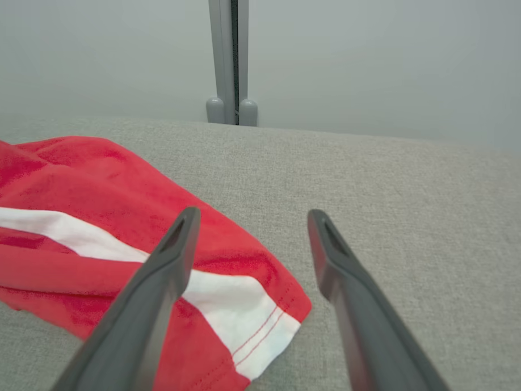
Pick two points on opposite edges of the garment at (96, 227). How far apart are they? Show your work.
Actual size ≈ 12.4 cm
Endpoints: (47, 321), (135, 155)
Size in the image = √((135 − 47)² + (321 − 155)²) = 188 px
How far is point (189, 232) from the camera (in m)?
0.090
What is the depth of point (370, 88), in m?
0.515
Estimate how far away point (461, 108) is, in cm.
51.7
